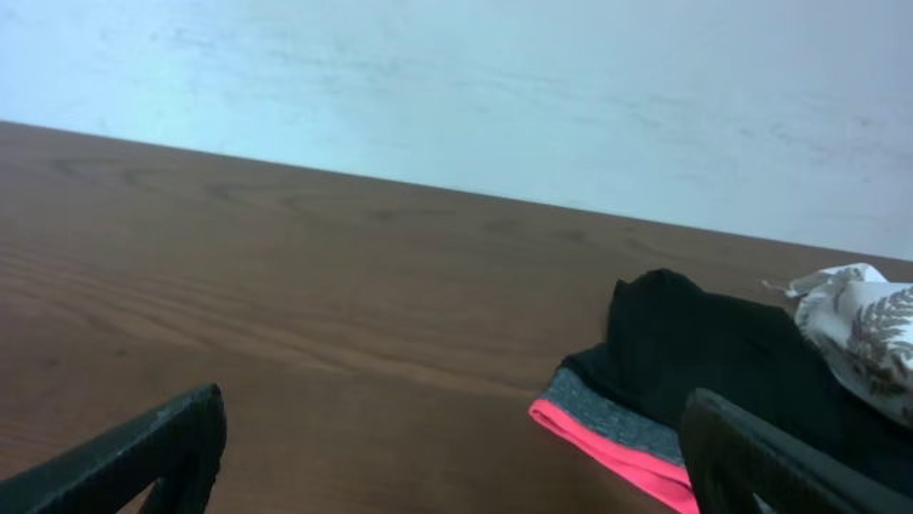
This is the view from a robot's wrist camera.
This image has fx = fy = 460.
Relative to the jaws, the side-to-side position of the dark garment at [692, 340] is 0.17 m to the right.
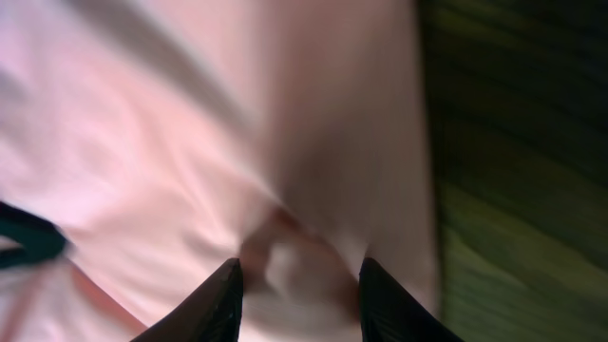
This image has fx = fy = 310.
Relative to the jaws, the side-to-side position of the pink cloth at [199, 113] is 0.04 m to the left.
